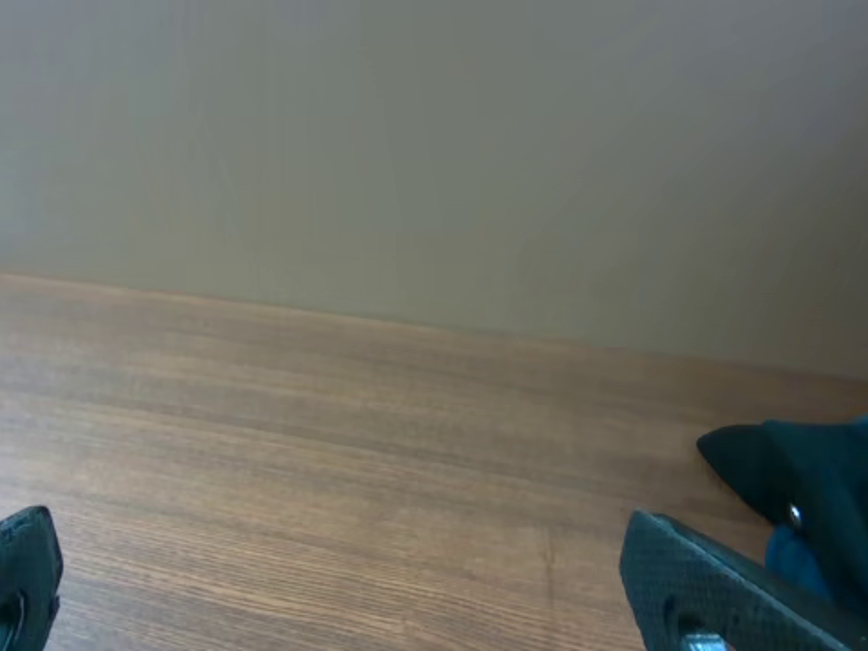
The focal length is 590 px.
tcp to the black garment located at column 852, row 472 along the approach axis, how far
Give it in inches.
7.1 in.

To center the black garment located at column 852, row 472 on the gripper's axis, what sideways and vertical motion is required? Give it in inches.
10.4 in right / 5.1 in down.

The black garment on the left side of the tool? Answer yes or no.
No.

